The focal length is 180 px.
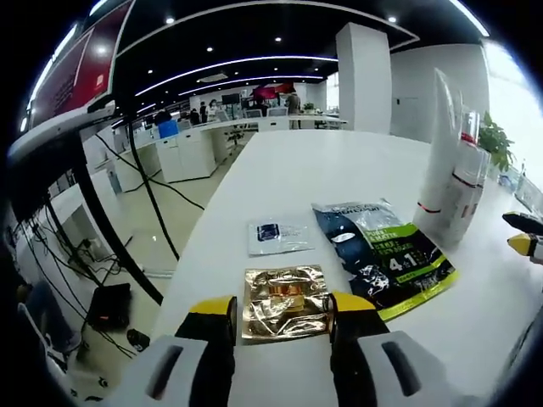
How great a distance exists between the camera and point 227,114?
9.339 feet

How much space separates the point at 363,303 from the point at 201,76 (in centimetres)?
546.4

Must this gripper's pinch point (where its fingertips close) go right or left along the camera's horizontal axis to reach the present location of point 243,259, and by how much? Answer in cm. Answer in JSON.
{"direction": "left", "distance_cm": 3.0}

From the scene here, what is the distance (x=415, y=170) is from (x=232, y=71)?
17.292 ft

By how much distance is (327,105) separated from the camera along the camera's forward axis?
13.409ft

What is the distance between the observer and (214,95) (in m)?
4.254

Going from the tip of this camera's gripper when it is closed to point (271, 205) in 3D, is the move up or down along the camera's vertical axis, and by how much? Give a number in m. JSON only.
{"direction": "up", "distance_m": 0.062}

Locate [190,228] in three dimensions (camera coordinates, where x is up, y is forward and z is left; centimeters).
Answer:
(-11.6, 137.5, 74.9)

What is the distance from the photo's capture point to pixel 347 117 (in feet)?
7.138

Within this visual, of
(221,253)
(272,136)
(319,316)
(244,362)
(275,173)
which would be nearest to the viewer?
(244,362)

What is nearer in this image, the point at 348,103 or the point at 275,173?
the point at 275,173

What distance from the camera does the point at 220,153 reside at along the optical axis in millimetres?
2626

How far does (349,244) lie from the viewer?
0.518 ft

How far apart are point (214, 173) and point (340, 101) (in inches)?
87.26

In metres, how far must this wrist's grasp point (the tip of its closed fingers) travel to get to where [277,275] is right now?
0.017

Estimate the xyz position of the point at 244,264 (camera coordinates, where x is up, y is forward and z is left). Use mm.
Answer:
(-44, 153, 31)

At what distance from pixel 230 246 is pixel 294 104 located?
363.3cm

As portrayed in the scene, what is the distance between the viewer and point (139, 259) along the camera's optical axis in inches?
42.33

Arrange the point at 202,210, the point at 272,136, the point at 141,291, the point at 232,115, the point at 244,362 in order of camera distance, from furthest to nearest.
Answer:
the point at 232,115 → the point at 202,210 → the point at 141,291 → the point at 272,136 → the point at 244,362

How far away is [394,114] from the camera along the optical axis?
90.60 inches

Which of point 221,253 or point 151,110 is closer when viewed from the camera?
point 221,253

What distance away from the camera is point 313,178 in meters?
0.303

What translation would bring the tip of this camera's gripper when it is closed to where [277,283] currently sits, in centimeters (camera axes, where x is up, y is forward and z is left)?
(-0.4, 1.0, -0.1)

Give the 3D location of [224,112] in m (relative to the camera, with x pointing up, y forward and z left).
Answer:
(1.889, 2.811, 1.018)

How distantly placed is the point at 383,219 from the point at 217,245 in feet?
0.619

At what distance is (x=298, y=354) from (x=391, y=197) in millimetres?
248

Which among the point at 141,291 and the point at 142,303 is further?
the point at 141,291
